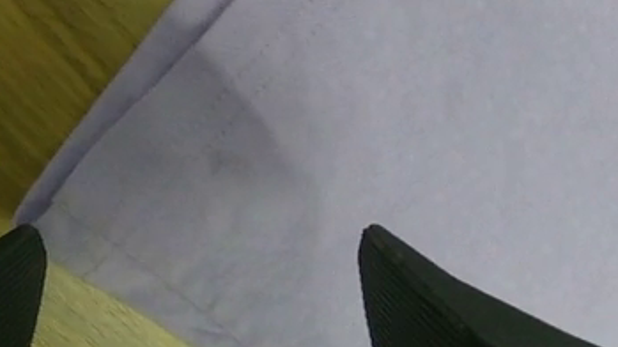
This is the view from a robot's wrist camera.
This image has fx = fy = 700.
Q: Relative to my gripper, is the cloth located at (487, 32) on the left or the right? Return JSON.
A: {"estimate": "right"}
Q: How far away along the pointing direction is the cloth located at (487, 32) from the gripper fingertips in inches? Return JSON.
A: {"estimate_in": 2.1}
